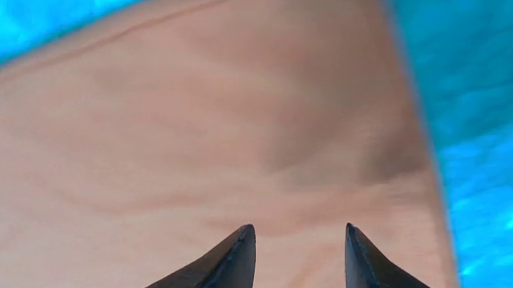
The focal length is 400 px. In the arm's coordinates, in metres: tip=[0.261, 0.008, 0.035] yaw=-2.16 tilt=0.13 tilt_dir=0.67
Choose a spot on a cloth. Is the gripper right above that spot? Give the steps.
Cloth: at (242, 97)
Where the gripper would land: (307, 185)
Gap right in the picture ≈ -0.022 m
Gap up in the picture ≈ 0.043 m
Picture right, in the arm's axes = (cos(yaw), sin(yaw)) = (cos(-2.16), sin(-2.16)) = (-0.556, -0.831)
Picture up, in the arm's axes = (-sin(yaw), cos(yaw)) = (0.831, -0.556)
Move = gap right × picture right + gap up × picture up = -0.022 × (-0.556, -0.831) + 0.043 × (0.831, -0.556) = (0.048, -0.006) m
Target = tip + move = (0.261, 0.008) + (0.048, -0.006) = (0.309, 0.002) m
Distance to move = √(0.048² + (-0.006)²) = 0.048 m
Lined up (within 0.02 m)? 0.048 ≥ 0.02, so no
